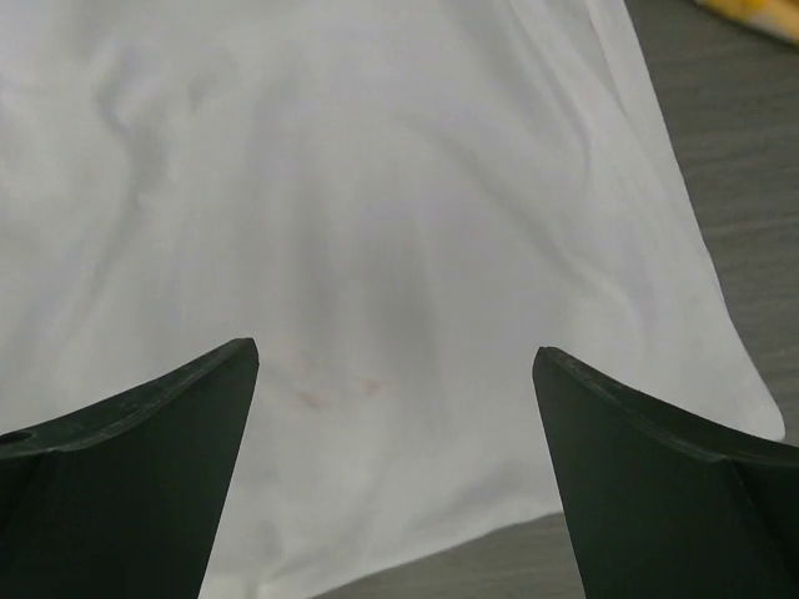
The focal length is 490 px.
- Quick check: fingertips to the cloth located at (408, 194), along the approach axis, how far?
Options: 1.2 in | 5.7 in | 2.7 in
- 5.7 in
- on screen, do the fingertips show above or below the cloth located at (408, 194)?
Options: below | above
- below
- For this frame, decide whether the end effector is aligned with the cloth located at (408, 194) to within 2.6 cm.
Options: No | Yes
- No
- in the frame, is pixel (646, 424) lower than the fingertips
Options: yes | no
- yes
